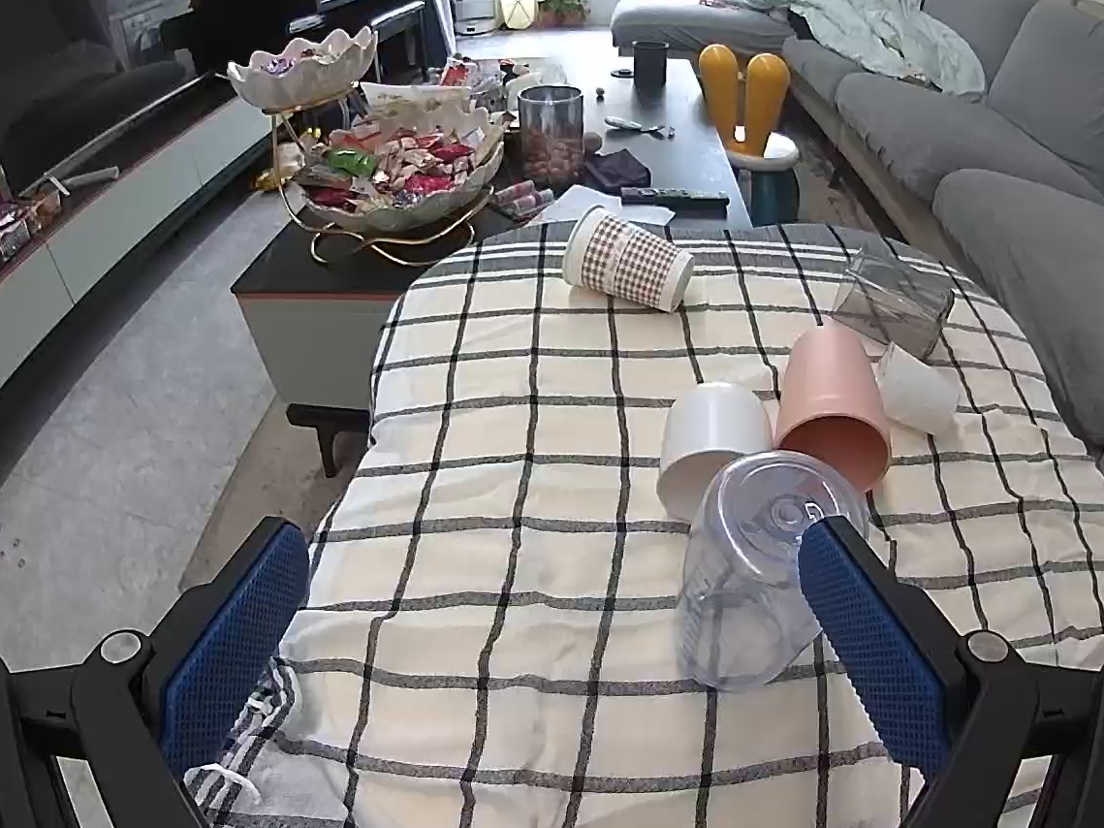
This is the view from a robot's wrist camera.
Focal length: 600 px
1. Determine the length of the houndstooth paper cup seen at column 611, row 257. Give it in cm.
9.8 cm
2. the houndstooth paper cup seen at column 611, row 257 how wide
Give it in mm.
58 mm
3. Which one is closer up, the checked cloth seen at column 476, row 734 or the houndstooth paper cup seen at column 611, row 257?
the checked cloth
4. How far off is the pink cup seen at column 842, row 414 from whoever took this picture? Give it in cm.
29.9 cm
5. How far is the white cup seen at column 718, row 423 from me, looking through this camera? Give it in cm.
31.3 cm
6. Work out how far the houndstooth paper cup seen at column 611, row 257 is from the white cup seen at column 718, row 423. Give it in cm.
19.3 cm
